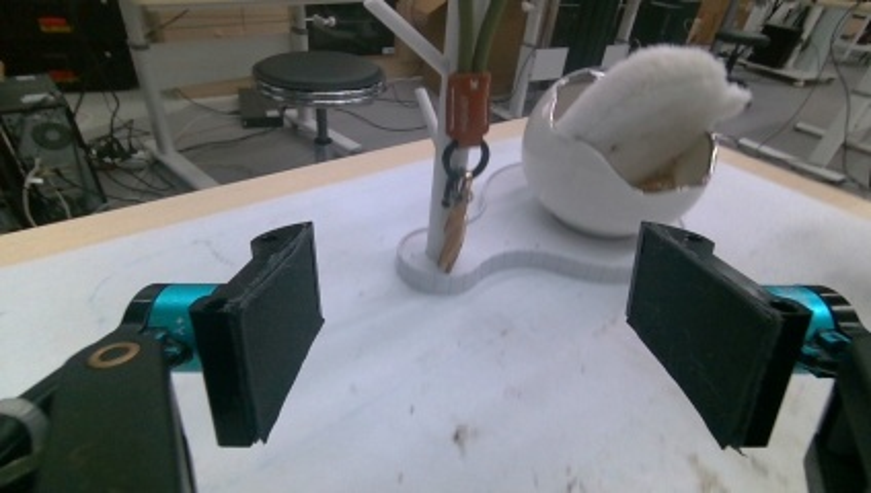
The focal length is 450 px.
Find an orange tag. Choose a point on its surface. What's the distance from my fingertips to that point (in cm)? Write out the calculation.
Where the fingertips would meet: at (473, 276), depth ~ 11.4 cm
Orange tag: at (467, 85), depth ~ 22.9 cm
Forward = object depth - fingertip depth = 22.9 - 11.4 = 11.5 cm
Right of the fingertips ~ 0.7 cm
Down from the fingertips ~ -9.0 cm
Straight-line distance = sqrt(forward**2 + right**2 + down**2) = sqrt(11.5**2 + 0.7**2 + (-9.0)**2) = 14.6 cm
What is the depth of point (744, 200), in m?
0.447
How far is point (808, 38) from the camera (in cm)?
335.1
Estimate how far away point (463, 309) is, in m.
0.282
